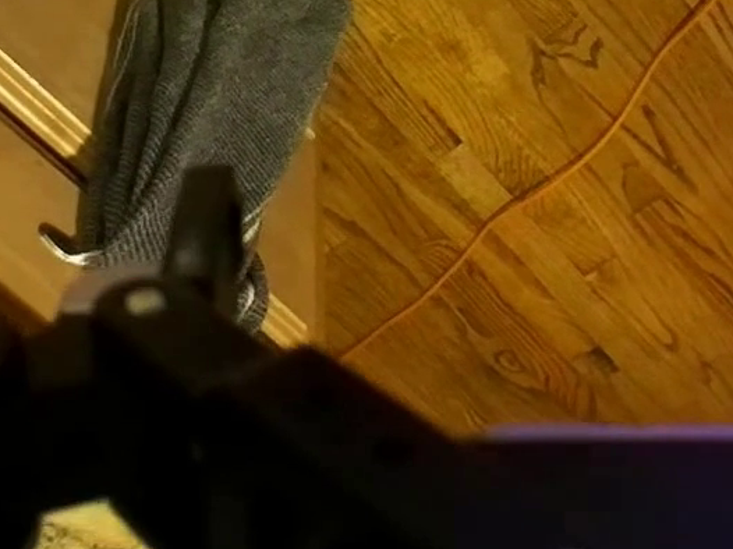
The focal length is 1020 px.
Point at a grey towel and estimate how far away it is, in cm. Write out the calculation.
Pixel: (230, 32)
Endpoints: (112, 59), (303, 129)
Apparent size = √((303 − 112)² + (129 − 59)²) = 203 px
Physical size ≈ 13.4 cm
Depth = focal length × physical size / apparent size = 1020 × 13.4 / 203 = 67.3 cm
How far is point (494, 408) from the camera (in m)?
1.648
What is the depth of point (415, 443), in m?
0.086
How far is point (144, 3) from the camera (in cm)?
72.1
